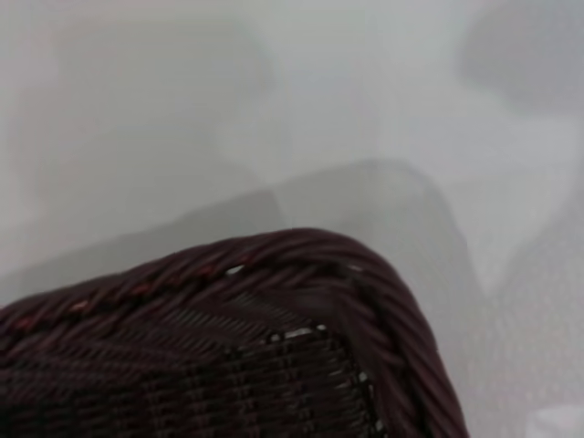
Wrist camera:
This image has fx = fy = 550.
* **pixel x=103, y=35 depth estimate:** 25.7 cm
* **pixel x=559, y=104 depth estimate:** 23.3 cm
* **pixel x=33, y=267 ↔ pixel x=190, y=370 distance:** 8.7 cm
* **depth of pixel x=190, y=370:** 23.9 cm
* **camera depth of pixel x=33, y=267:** 25.4 cm
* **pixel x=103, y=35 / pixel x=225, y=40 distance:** 5.8 cm
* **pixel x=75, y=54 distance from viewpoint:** 25.8 cm
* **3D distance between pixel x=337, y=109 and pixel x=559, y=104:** 9.3 cm
